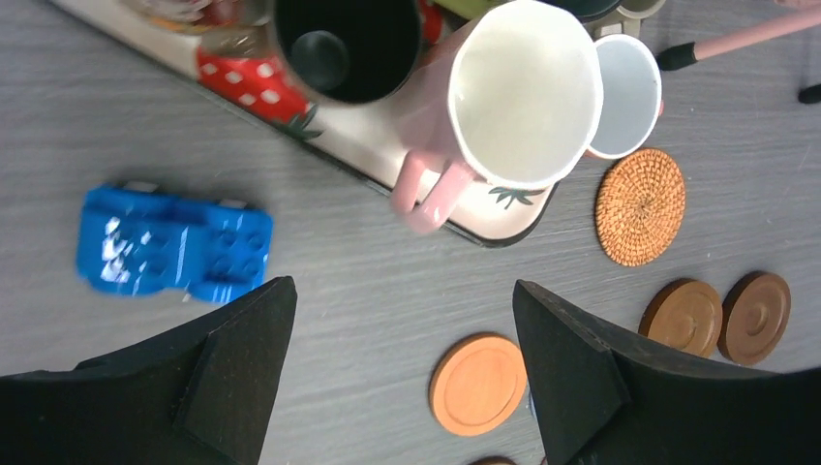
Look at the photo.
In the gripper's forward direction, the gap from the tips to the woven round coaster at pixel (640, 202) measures 179 millimeters.
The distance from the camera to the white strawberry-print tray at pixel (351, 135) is 272 millimeters.
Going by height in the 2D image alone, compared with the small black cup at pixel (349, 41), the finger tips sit lower.
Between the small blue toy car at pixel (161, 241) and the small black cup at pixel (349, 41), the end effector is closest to the small blue toy car.
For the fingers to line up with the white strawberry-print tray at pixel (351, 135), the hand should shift 34 millimeters to the left.
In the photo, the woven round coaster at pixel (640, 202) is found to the right of the gripper.
